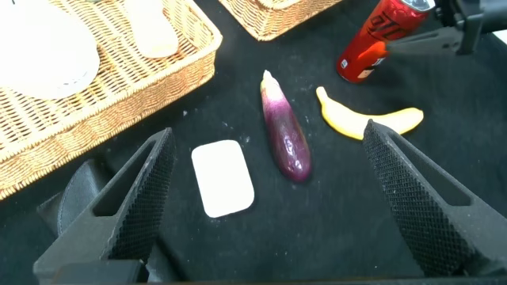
If a robot asked for the item further left, in the camera's view, chose wrongly, which did it take, the eggplant or the soap bar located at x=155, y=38? -> the eggplant
Would the banana be in the half of this photo touching the neighbouring image if the neighbour went on the right? -> yes
If this photo were rotated 180 degrees, which would then sit nearer the bottom edge, the banana or the soap bar? -> the soap bar
Suppose the eggplant and the soap bar swapped spots. In the image, which side of the soap bar would the eggplant then be on: right or left? -> left
